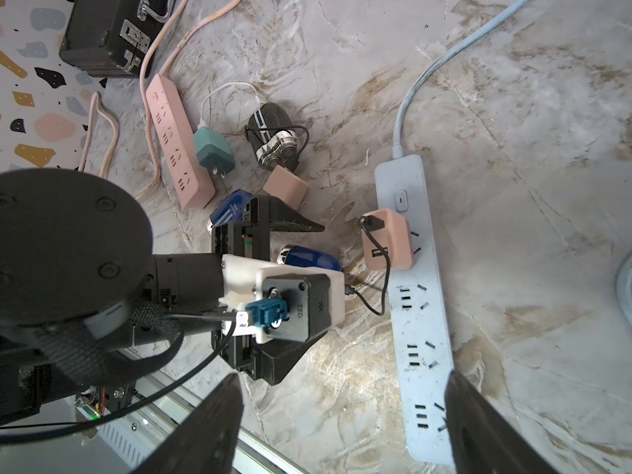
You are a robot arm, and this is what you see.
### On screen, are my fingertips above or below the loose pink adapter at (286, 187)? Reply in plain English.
In the photo, the fingertips are below the loose pink adapter at (286, 187).

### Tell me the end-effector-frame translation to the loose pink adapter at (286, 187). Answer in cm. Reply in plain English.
Roughly 6.5 cm to the left, 0.2 cm up and 21.7 cm forward.

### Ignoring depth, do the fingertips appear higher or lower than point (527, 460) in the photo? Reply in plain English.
In the photo, the fingertips appear higher than point (527, 460).

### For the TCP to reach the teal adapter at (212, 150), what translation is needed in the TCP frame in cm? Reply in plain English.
16.7 cm to the left, 2.8 cm up and 27.7 cm forward in the gripper frame.

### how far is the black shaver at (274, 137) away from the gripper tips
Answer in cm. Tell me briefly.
Around 26.4 cm to the black shaver at (274, 137).

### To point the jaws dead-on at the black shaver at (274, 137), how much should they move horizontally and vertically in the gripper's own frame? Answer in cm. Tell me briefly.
Move 8.0 cm to the left and 4.6 cm up.

